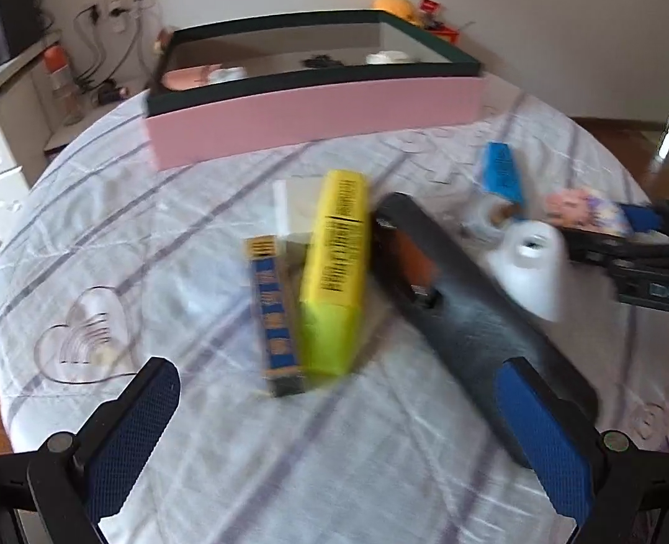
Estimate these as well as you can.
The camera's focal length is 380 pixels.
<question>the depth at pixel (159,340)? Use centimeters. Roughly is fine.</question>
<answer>17</answer>
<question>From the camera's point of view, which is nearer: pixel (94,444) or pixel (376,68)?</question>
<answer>pixel (94,444)</answer>
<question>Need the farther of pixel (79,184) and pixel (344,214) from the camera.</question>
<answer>pixel (79,184)</answer>
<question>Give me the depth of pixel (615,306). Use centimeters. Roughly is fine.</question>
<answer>18</answer>
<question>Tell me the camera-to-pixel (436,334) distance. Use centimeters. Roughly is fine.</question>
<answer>16</answer>
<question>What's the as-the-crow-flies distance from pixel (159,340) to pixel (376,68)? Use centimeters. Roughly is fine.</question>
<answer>24</answer>
